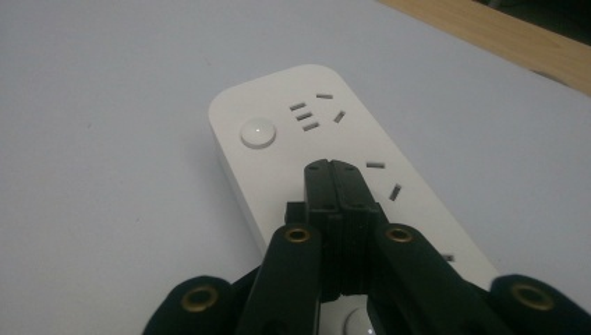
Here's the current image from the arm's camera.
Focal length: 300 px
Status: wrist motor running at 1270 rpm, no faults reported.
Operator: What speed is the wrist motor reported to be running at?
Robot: 1270 rpm
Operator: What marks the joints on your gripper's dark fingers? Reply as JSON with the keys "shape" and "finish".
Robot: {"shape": "ring", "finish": "brass-coloured"}
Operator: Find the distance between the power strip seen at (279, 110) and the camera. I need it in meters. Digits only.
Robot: 0.137
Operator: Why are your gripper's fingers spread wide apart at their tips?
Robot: They aren't; the tips are together.
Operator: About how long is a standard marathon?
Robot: A standard marathon is about 42.2 kilometres long.
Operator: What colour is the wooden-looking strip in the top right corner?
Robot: Light brown
